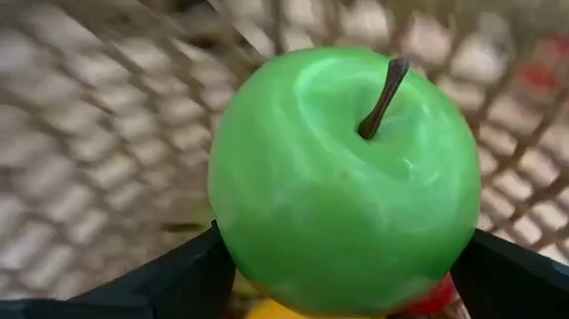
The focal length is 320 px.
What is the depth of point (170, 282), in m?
0.06
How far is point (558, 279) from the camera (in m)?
0.07
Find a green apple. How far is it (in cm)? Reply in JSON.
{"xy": [341, 184], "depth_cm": 6.9}
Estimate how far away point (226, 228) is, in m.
0.08
